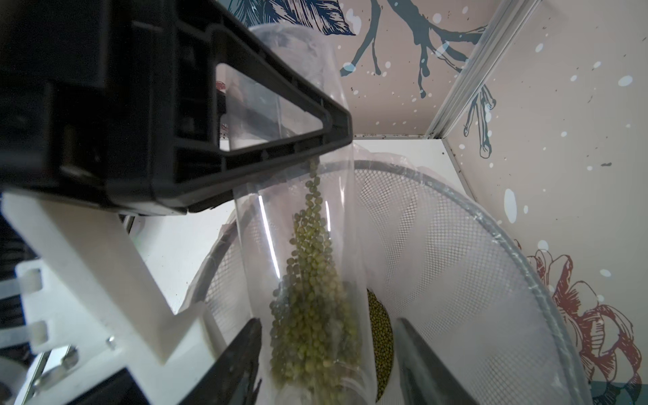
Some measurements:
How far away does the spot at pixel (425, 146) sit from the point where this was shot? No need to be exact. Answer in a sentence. From the lens, the spot at pixel (425, 146) is about 606 millimeters away.
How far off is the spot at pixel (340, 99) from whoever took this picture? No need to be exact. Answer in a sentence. The spot at pixel (340, 99) lies at roughly 118 millimeters from the camera.
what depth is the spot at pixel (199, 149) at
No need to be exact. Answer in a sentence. The spot at pixel (199, 149) appears at a camera distance of 67 millimeters.
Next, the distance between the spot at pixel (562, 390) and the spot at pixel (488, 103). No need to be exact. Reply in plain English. Straight-line distance, the spot at pixel (562, 390) to the spot at pixel (488, 103): 545 millimeters.
